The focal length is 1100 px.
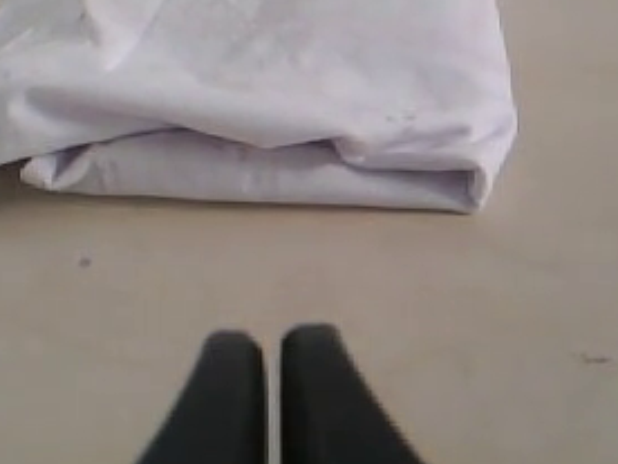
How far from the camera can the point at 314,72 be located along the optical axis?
1.370 ft

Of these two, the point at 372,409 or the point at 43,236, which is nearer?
the point at 372,409

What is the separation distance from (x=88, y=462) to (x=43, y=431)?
20 millimetres

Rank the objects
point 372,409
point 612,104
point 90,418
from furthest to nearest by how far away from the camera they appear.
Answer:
point 612,104
point 90,418
point 372,409

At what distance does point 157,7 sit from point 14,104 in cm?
9.0

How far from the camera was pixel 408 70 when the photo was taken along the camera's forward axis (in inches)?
16.52

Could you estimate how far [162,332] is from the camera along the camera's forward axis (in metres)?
0.370

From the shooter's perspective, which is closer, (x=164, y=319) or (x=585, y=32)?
(x=164, y=319)

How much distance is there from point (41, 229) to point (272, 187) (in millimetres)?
88

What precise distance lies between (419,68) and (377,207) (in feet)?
0.189

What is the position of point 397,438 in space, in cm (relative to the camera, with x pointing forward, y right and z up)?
(9.3, 0.7, -1.7)

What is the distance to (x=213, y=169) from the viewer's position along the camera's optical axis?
40.8 cm

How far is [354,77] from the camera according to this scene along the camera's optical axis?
417mm

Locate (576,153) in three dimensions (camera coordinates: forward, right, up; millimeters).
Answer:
(424, 102, 30)

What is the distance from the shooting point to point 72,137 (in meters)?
0.399

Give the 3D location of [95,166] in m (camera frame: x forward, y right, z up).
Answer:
(0.420, -0.082, 0.025)

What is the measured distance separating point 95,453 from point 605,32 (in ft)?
0.941

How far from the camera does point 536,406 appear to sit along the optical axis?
0.339 metres

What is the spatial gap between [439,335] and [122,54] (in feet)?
0.546

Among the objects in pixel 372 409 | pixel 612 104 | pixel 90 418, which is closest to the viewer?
pixel 372 409

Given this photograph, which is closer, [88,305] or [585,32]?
[88,305]

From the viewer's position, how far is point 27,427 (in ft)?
1.133

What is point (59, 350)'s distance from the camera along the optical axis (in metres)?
0.367
